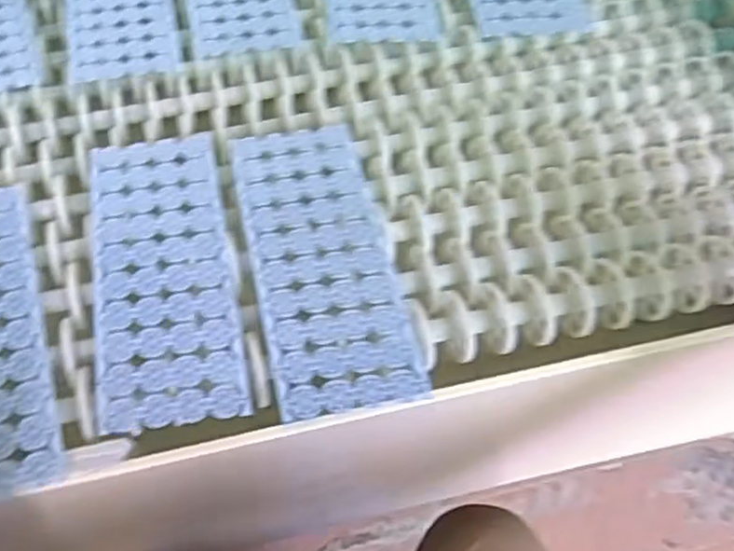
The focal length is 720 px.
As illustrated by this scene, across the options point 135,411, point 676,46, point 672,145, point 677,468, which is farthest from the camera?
point 677,468

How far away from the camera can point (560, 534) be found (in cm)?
132.4

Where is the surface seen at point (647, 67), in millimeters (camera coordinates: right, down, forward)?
(197, -150, 551)

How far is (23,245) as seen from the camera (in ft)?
1.318

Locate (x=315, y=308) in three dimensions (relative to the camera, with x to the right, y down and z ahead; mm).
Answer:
(-30, 18, 407)

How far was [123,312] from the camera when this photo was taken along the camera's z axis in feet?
1.272

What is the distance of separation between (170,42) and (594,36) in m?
0.315

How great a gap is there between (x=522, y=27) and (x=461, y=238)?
7.61 inches

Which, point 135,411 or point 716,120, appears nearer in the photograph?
point 135,411

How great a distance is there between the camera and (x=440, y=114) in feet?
1.669

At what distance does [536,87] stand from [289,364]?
0.936ft

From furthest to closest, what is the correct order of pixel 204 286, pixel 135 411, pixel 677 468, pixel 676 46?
1. pixel 677 468
2. pixel 676 46
3. pixel 204 286
4. pixel 135 411

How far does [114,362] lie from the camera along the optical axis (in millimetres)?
373

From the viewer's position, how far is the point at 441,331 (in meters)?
0.434

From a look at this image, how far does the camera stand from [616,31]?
0.567m

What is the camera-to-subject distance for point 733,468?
1.393 meters

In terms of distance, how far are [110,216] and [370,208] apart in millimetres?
159

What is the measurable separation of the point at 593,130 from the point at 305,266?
0.227m

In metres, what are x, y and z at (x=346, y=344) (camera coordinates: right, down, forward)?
(-0.013, 0.037, 0.400)

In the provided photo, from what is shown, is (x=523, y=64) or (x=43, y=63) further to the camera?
(x=523, y=64)

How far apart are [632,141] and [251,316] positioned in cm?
28.8

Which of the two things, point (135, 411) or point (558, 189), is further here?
point (558, 189)

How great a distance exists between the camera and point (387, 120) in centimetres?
50.3
